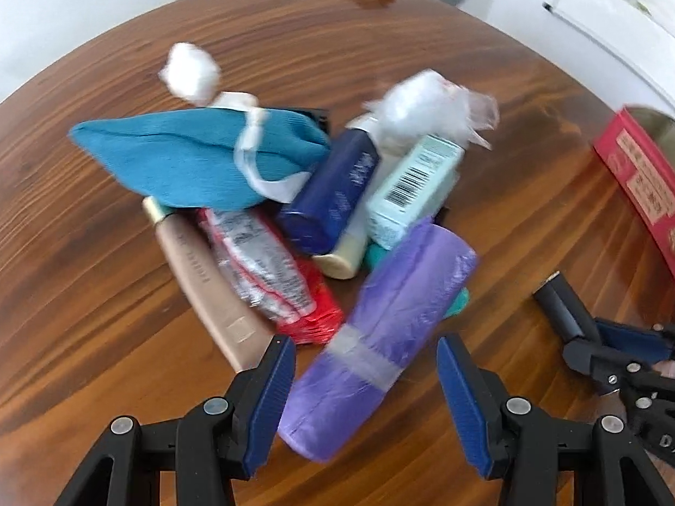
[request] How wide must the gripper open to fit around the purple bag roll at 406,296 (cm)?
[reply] 3.0
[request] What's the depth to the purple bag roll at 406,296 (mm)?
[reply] 129
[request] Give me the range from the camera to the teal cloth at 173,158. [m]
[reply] 0.128
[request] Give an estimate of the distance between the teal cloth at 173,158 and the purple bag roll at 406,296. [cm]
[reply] 11.8
